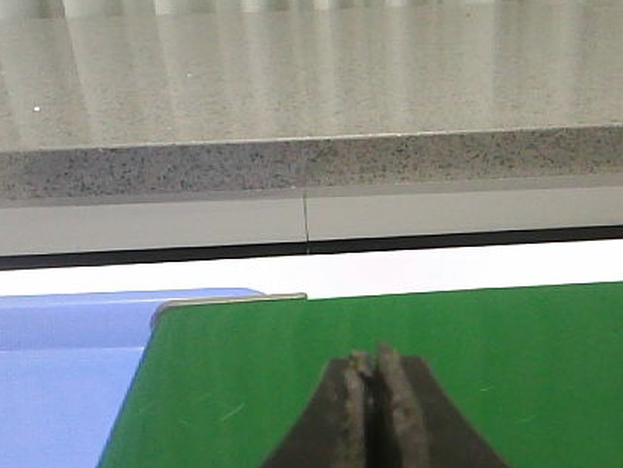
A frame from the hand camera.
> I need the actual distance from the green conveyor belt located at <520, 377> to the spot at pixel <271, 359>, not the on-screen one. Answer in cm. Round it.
11 cm.
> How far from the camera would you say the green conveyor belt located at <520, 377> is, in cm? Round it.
31 cm.
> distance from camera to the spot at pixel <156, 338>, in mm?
362 mm.
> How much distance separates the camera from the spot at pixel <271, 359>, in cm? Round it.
34 cm.
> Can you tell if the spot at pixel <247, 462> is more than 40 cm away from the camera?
Nope.
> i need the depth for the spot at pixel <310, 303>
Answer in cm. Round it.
38 cm.
